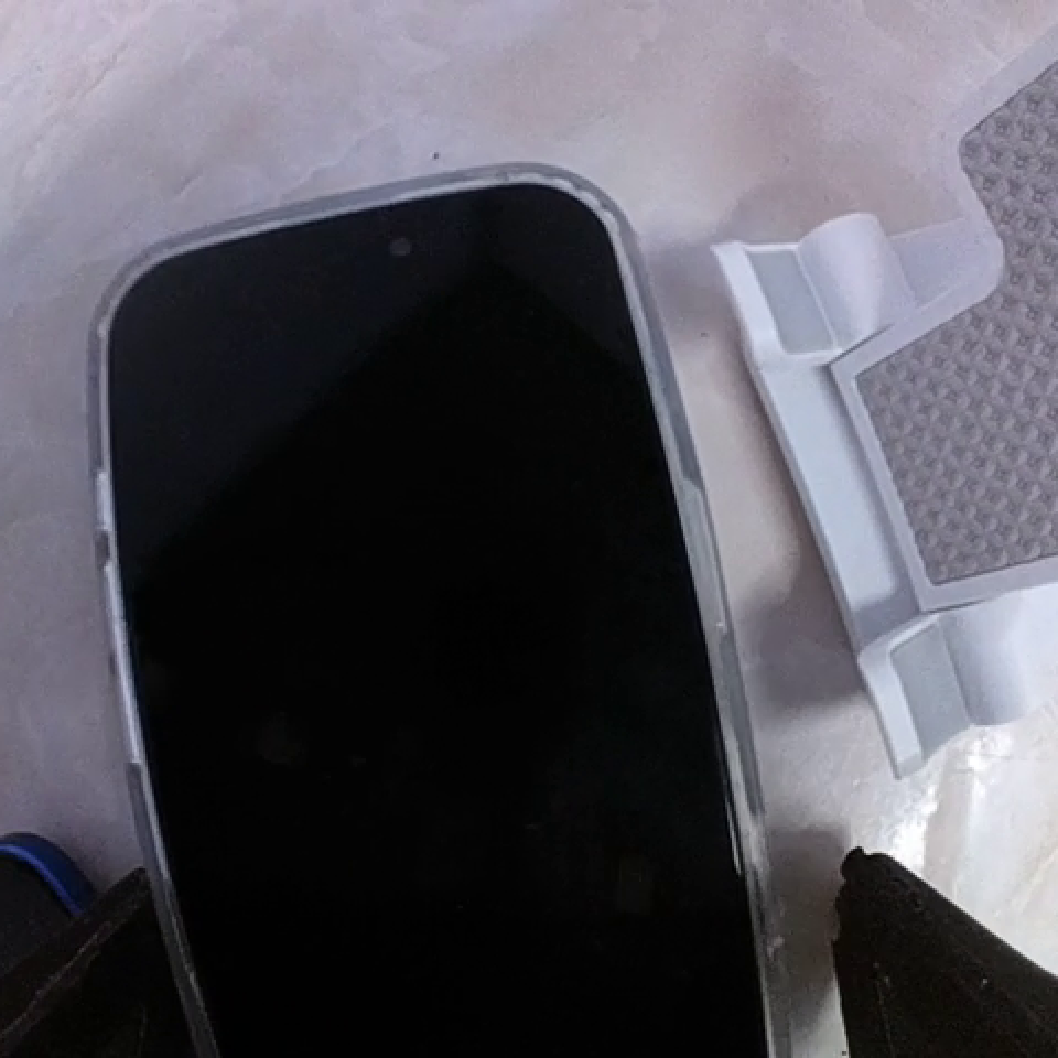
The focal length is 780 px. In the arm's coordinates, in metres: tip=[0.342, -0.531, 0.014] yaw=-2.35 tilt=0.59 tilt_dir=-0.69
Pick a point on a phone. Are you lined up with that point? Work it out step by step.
Phone: at (437, 803)
Going straight down, the gripper lands at: (509, 915)
Gap right in the picture ≈ -0.008 m
Gap up in the picture ≈ 0.018 m
Picture right, in the arm's axes = (cos(yaw), sin(yaw)) = (cos(-2.35), sin(-2.35)) = (-0.703, -0.711)
Picture up, in the arm's axes = (-sin(yaw), cos(yaw)) = (0.711, -0.703)
Move = gap right · picture right + gap up · picture up = -0.008 · (-0.703, -0.711) + 0.018 · (0.711, -0.703) = (0.018, -0.007) m
New position = tip + move = (0.342, -0.531) + (0.018, -0.007) = (0.360, -0.538) m
Distance to move = √(0.018² + (-0.007)²) = 0.019 m
Lined up (within 0.02 m)? 0.019 < 0.02, so yes
